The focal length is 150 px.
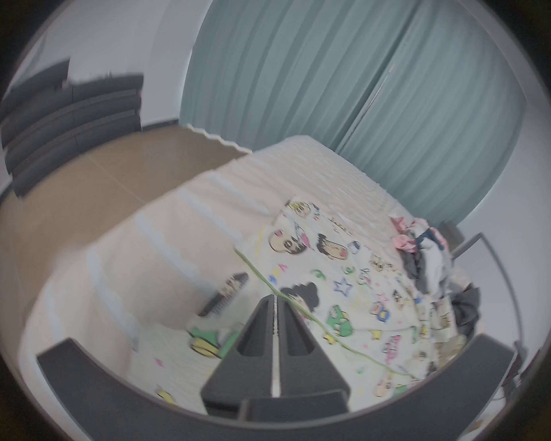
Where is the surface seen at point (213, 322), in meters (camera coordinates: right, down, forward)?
(-0.057, 0.094, 0.114)

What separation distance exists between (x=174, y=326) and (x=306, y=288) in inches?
5.80

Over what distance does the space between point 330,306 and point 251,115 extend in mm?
1471

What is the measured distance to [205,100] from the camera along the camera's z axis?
1.12 meters

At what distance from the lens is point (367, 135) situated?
963mm

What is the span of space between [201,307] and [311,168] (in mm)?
503

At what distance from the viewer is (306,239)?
0.777ft

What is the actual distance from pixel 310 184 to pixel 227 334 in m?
0.38

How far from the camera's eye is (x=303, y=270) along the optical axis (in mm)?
182

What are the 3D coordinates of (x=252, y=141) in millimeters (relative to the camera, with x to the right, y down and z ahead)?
(-212, -757, 1321)

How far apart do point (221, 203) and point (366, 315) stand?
0.28m

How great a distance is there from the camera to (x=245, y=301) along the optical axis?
0.465 ft

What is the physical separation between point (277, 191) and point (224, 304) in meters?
0.24

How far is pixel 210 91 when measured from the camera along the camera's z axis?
3.451 ft

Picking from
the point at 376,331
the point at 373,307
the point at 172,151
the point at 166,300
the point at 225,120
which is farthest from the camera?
the point at 225,120

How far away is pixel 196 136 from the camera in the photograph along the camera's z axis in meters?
1.27

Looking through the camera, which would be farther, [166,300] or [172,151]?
[172,151]

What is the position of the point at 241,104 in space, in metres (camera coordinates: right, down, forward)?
(-0.295, -1.034, 1.104)

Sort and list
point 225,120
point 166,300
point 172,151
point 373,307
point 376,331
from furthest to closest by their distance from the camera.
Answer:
point 225,120 > point 172,151 > point 373,307 > point 376,331 > point 166,300

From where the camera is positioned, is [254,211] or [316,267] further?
[254,211]

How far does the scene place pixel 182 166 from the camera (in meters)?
0.89

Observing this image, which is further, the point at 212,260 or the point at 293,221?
the point at 293,221

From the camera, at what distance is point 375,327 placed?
0.526ft
